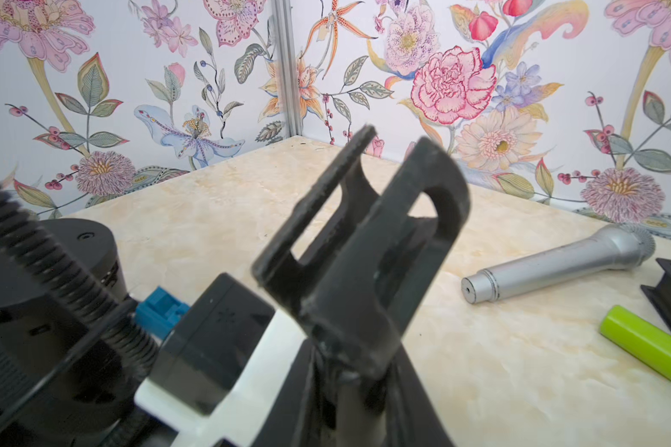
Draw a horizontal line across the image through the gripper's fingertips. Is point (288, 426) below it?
yes
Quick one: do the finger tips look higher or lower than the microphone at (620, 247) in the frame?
lower
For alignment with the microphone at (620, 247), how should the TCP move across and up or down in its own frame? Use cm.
30.9 to the right and 11.0 down
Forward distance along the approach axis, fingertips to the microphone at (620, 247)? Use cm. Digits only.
21.0
